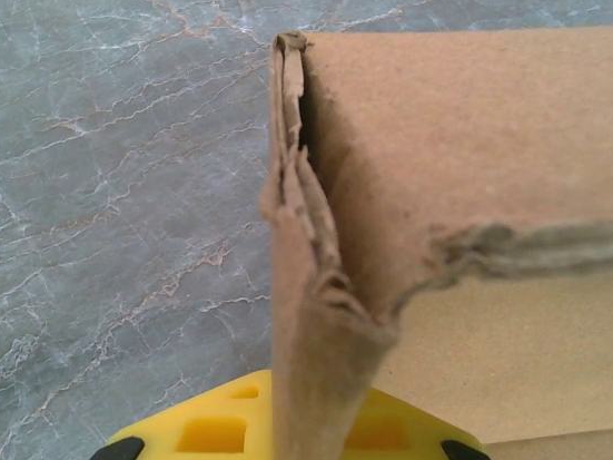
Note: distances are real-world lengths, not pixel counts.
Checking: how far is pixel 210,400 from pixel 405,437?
33 mm.
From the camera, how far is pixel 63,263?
179 mm.
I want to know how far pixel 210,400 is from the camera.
76 mm.
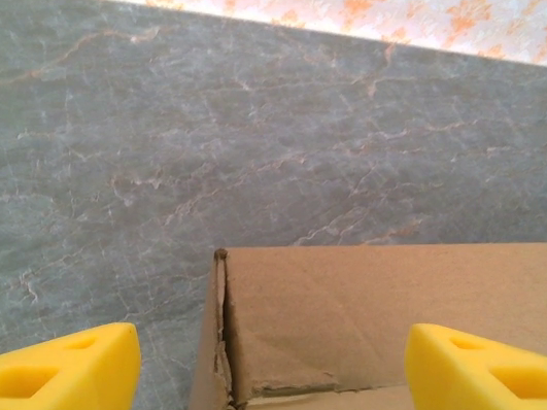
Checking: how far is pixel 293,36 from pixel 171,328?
331 mm.
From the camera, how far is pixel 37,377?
72 mm.
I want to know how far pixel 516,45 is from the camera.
532 mm.
